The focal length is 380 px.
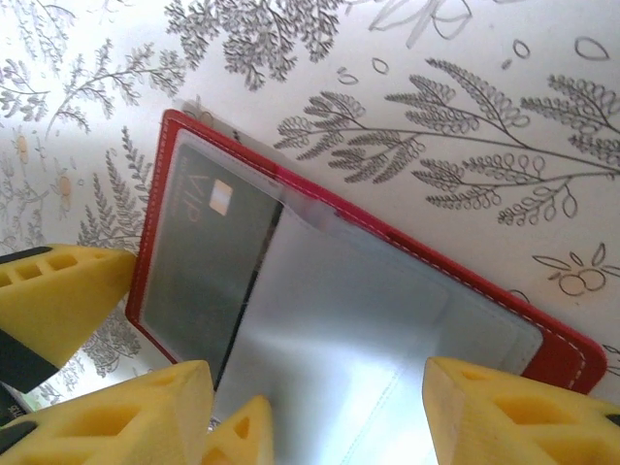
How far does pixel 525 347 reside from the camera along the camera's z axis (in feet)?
0.297

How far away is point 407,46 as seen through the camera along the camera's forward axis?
99mm

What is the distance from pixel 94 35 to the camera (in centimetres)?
17.9

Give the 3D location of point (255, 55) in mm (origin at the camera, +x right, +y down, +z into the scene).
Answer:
(-18, -60, 127)

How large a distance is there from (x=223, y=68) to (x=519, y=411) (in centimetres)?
13.4

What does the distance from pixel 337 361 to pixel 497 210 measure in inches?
2.59

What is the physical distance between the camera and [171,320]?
17.2cm

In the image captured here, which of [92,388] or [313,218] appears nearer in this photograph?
[313,218]

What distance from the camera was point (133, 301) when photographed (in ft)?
0.622

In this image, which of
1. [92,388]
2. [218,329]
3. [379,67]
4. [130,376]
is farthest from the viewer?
[92,388]

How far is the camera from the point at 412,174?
0.338 feet

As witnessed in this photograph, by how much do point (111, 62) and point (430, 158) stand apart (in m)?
0.156

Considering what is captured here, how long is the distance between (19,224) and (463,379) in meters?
0.302

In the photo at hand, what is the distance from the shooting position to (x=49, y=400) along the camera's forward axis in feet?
0.921

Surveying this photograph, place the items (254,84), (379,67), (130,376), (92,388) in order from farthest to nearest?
(92,388) > (130,376) > (254,84) > (379,67)

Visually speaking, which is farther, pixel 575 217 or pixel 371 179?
pixel 371 179

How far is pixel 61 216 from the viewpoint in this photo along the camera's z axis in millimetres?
226

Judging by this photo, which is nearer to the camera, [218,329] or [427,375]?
[427,375]

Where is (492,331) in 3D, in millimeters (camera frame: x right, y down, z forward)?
(46, 25, 94)

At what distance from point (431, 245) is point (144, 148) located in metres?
0.133

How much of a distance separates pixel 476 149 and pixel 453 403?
5.9cm

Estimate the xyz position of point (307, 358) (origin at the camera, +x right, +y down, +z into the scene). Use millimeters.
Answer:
(-1, 42, 126)

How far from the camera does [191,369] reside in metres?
0.084
